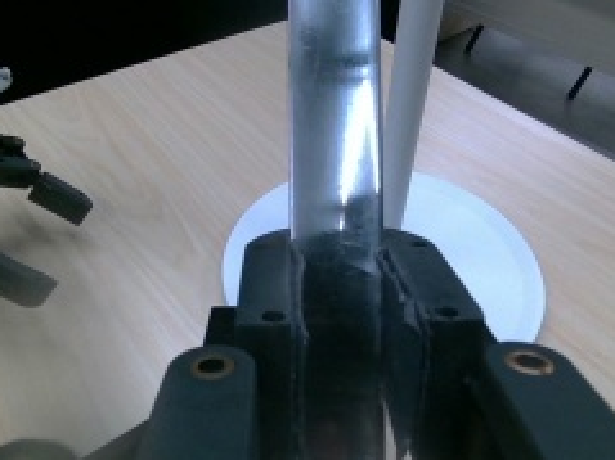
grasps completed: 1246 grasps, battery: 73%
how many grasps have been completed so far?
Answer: 1246 grasps
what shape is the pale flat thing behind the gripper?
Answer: round, like a disc
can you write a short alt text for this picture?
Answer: a dark gripper holds a shiny metallic object upright over a wooden table.
What depth would a depth sensor at the camera report for the pole at (415, 52) (cm)? Tell me briefly.
Answer: Estimated at 26.9 centimeters.
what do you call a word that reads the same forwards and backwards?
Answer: it's called a palindrome, like "level".
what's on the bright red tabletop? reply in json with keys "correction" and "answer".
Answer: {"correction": "the tabletop isn't red, it's light wood-coloured", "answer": "a pale round disc with a pole by it, plus parts of dark grippers"}
